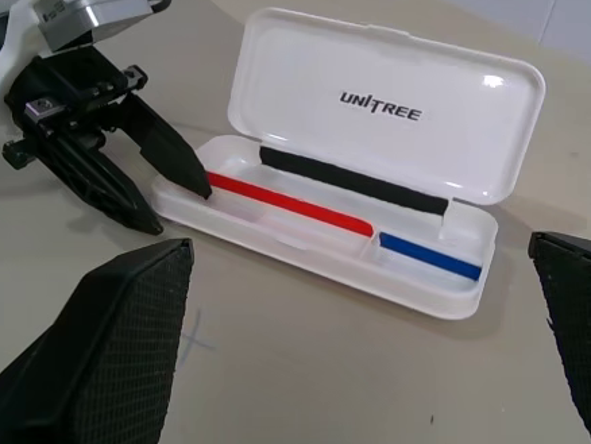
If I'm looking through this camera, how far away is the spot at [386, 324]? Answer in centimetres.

26.6 cm

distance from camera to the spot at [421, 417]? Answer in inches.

8.8 in

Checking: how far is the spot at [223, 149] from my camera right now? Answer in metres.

0.360 m

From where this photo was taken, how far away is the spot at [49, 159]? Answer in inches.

11.4 in

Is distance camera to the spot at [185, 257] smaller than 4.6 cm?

No

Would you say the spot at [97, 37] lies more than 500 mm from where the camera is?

No

